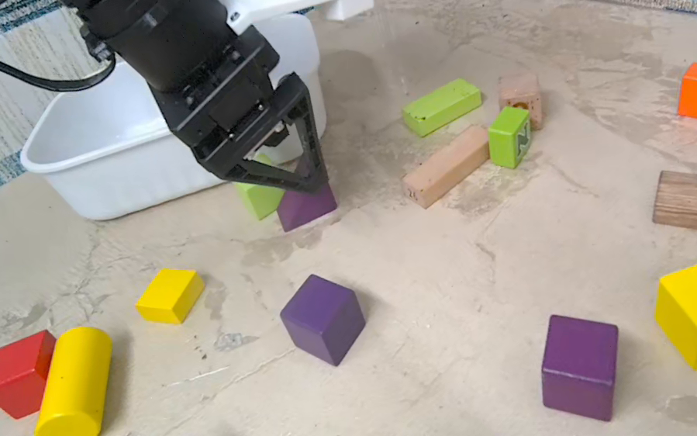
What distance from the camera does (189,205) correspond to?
0.438 m

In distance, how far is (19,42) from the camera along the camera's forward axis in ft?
1.923

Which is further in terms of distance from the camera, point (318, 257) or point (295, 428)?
point (318, 257)

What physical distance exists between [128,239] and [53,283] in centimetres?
5.9

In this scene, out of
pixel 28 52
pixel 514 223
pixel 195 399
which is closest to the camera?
pixel 195 399

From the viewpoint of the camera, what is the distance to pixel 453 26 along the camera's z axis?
1.798ft

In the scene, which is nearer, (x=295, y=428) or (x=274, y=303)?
(x=295, y=428)

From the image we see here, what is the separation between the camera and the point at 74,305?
388 mm

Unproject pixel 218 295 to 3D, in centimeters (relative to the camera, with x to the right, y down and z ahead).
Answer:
(-8.5, 4.7, 35.6)

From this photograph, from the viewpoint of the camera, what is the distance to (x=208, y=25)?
0.272 metres

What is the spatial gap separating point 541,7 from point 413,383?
419 millimetres

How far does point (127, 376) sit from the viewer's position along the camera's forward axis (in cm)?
32.7

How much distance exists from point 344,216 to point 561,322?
178mm

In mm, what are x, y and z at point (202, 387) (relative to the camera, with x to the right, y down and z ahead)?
(-81, 89, 307)

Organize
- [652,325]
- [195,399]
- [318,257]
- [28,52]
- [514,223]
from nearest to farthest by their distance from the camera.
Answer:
1. [652,325]
2. [195,399]
3. [514,223]
4. [318,257]
5. [28,52]

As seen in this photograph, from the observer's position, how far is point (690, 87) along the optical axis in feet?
1.104

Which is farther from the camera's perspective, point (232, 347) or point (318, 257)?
point (318, 257)

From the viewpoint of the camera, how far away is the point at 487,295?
0.295m

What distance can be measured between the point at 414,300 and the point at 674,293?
135mm

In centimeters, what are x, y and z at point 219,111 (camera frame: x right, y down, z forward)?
(-6.5, -5.1, 27.1)

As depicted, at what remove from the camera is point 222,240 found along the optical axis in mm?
396

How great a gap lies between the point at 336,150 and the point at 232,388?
0.672 ft

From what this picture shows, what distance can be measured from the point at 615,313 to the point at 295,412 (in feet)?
0.573
